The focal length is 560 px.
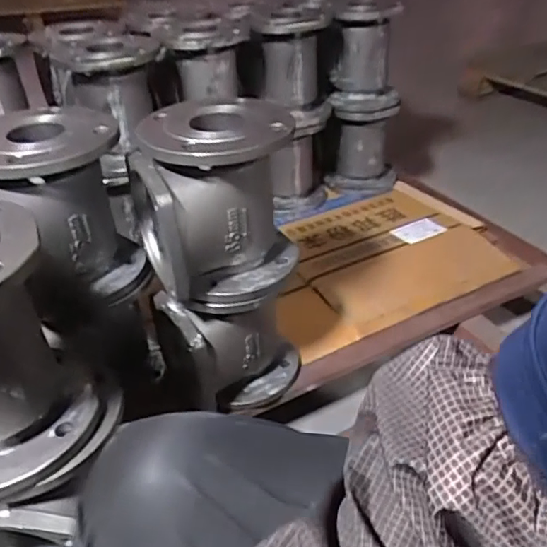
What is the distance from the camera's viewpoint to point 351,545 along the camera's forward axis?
23.7 centimetres

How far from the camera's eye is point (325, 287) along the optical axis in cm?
102.8

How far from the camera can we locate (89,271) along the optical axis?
69.8 centimetres

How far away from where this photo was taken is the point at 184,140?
61.3 cm

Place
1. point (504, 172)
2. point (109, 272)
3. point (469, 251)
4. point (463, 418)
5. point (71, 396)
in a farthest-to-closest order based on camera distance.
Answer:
1. point (504, 172)
2. point (469, 251)
3. point (109, 272)
4. point (71, 396)
5. point (463, 418)

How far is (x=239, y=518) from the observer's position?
0.299 metres

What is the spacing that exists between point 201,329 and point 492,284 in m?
0.582

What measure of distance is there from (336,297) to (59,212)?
0.525 metres

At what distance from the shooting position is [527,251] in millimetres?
1127

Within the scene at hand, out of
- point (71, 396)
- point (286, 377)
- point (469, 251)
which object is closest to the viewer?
point (71, 396)

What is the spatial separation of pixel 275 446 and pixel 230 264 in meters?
0.378

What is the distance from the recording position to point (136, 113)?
38.60 inches

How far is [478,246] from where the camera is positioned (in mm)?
1131

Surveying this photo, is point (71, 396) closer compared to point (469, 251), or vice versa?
point (71, 396)

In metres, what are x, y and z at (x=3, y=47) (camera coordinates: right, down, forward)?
(-0.493, -0.412, 1.046)

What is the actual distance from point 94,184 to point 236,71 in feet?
1.693

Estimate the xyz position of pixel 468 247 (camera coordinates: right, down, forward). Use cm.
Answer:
(40.5, -5.3, 115.0)

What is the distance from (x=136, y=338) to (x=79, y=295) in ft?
0.520

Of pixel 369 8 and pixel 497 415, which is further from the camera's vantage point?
pixel 369 8

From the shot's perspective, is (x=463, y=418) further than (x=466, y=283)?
No

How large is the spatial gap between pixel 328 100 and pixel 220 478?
109.7cm

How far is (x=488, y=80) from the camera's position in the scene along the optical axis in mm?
2140

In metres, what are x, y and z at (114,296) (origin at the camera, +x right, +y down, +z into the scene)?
(-0.205, 0.030, 0.721)
